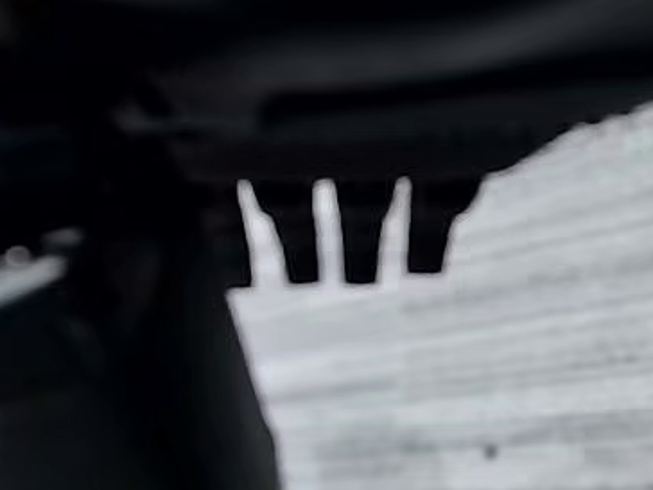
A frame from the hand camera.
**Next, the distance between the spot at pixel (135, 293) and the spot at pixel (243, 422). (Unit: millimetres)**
roughly 24 millimetres

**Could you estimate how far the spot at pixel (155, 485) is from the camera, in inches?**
Approximately 2.5 inches.

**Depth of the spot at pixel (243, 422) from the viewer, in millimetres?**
71 millimetres or so.

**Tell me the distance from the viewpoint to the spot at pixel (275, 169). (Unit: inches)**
Estimated at 2.9 inches.

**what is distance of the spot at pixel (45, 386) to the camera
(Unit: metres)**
Roughly 0.055 metres from the viewpoint.

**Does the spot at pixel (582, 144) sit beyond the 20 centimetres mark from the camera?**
yes

